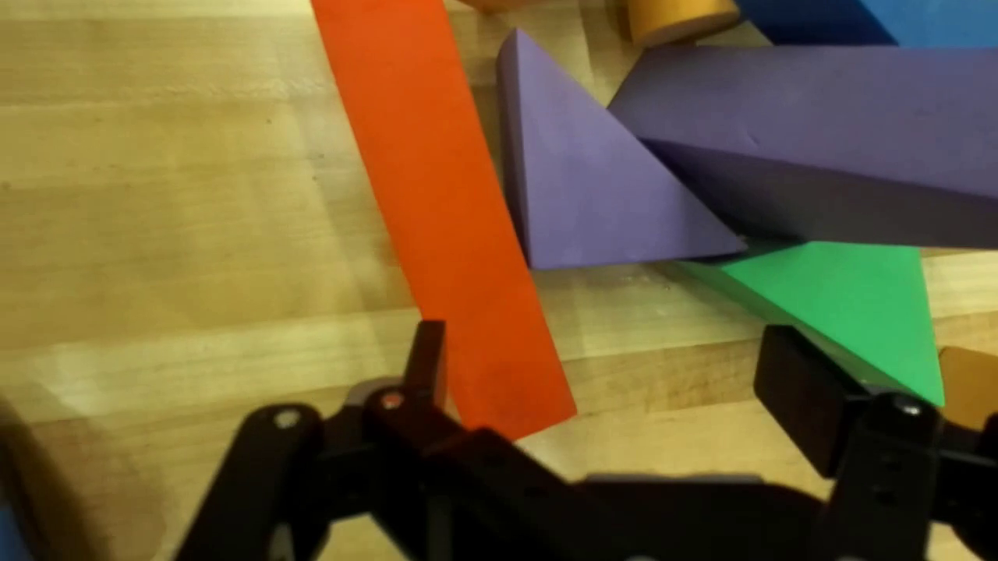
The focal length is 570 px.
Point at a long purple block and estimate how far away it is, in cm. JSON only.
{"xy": [829, 141], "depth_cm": 14.3}
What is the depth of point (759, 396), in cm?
15.8
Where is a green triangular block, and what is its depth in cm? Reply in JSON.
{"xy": [840, 291], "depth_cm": 19.6}
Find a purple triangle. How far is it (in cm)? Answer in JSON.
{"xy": [604, 211], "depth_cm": 17.9}
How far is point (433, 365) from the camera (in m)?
0.129
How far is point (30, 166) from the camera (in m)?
0.186
